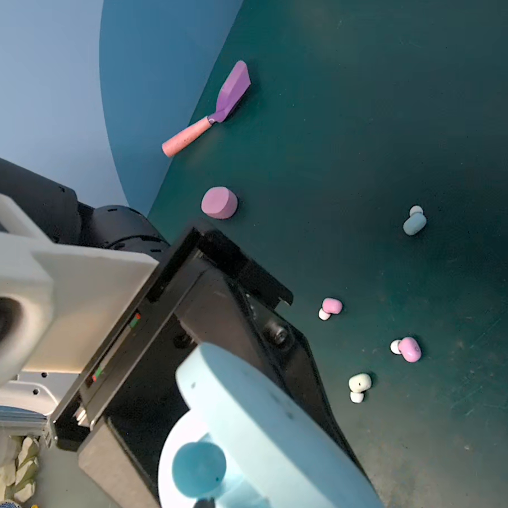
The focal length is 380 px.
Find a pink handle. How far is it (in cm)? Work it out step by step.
Pixel: (173, 146)
Opposite edges: (164, 153), (209, 119)
Apparent span = sqrt((209 - 164)^2 + (153 - 119)^2) = 56 px
True span ≈ 10.0 cm
Distance from the camera = focal length * true span / apparent span = 380 * 10.0 / 56 = 67.9 cm
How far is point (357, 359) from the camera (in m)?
0.382
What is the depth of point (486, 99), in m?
0.364
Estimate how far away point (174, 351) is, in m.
0.137
